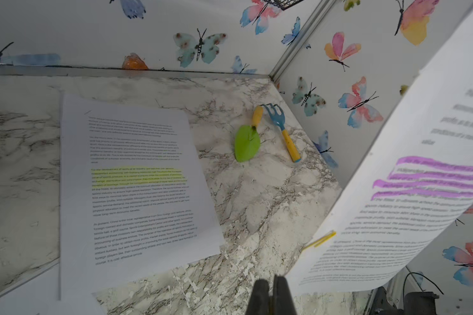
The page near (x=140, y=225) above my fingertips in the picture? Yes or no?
yes

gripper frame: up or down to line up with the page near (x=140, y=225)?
down

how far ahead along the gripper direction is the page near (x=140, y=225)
0.197 m

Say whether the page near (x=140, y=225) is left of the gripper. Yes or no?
yes

